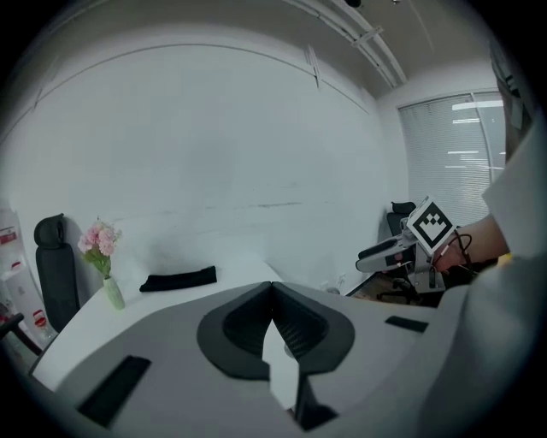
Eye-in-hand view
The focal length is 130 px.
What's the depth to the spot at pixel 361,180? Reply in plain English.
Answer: The spot at pixel 361,180 appears at a camera distance of 1053 mm.
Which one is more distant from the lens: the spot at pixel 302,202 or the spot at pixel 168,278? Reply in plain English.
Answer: Between the spot at pixel 302,202 and the spot at pixel 168,278, the more distant from the lens is the spot at pixel 302,202.
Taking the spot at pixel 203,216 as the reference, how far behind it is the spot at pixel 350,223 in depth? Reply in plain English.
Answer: The spot at pixel 350,223 is farther from the camera than the spot at pixel 203,216 by 469 mm.
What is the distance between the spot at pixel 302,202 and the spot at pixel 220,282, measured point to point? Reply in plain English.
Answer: From the spot at pixel 302,202 to the spot at pixel 220,282 it is 625 mm.
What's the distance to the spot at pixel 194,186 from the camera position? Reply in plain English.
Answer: The spot at pixel 194,186 lies at roughly 528 mm from the camera.
